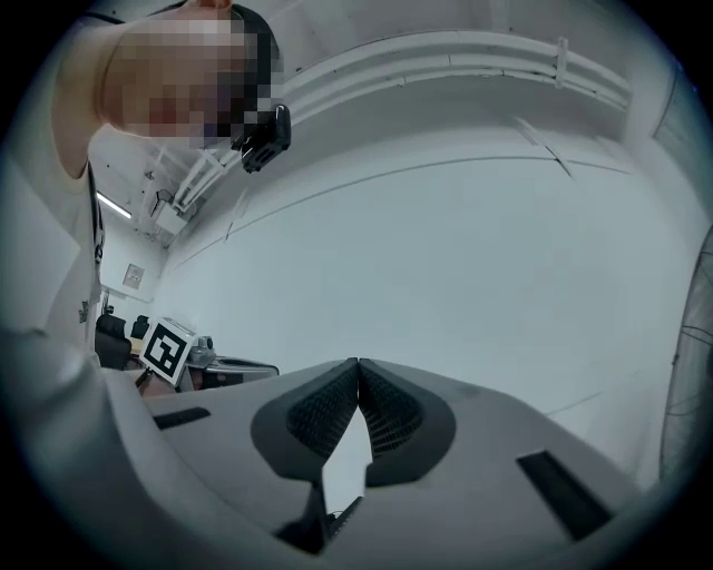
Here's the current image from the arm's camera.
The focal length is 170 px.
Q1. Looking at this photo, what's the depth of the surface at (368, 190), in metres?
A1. about 0.727 m

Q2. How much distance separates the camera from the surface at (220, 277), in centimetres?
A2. about 96.1 cm

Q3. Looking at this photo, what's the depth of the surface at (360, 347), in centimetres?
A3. about 52.6 cm

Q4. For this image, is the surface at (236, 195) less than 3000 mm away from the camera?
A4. yes

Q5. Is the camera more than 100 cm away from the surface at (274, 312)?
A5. no

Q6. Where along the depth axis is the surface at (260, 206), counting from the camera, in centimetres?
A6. about 105.7 cm

